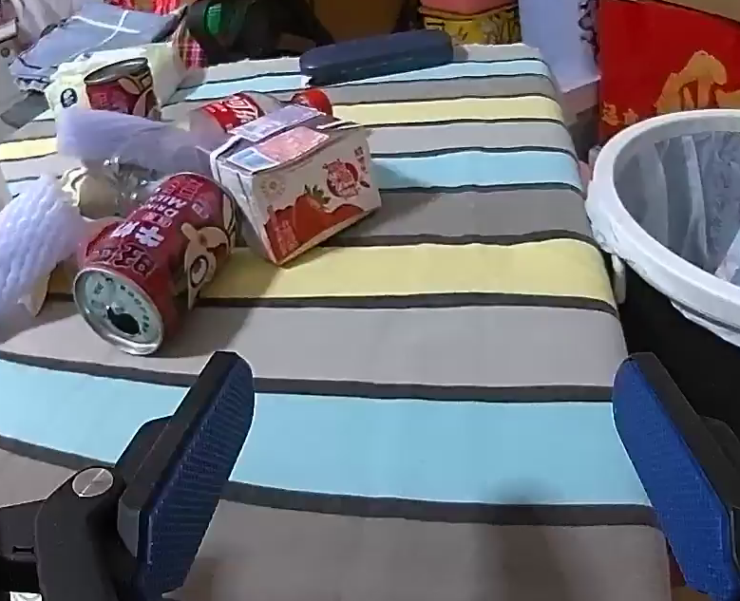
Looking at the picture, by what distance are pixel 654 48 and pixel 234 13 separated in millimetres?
713

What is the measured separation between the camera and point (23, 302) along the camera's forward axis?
0.291 metres

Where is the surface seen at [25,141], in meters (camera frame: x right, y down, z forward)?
(-0.378, -0.155, 0.538)

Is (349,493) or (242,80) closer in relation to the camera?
(349,493)

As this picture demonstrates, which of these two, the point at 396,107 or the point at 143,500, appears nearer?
the point at 143,500

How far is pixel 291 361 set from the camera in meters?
0.237

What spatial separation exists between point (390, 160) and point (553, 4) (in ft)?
2.719

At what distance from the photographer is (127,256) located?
0.750 feet

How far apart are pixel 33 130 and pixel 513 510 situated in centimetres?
62.9

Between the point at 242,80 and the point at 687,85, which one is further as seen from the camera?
the point at 687,85

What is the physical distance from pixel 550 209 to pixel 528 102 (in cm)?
16.3

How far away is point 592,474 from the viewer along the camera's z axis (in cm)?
17.2

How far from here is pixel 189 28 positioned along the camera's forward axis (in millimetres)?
772

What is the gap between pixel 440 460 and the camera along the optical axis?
0.617ft

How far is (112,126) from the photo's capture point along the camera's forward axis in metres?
0.330

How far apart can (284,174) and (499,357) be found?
13.4 cm

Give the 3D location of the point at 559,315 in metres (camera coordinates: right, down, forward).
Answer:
(0.077, 0.007, 0.232)

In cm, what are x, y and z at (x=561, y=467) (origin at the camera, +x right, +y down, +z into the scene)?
(6.0, 5.5, 17.7)

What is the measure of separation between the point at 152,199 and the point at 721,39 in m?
0.887

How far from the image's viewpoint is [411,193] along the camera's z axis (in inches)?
13.06

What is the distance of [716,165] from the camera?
36.8 centimetres

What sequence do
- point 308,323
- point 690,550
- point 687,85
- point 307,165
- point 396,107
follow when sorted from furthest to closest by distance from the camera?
point 687,85 → point 396,107 → point 307,165 → point 308,323 → point 690,550

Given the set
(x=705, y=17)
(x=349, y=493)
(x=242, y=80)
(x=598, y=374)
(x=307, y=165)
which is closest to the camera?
(x=349, y=493)
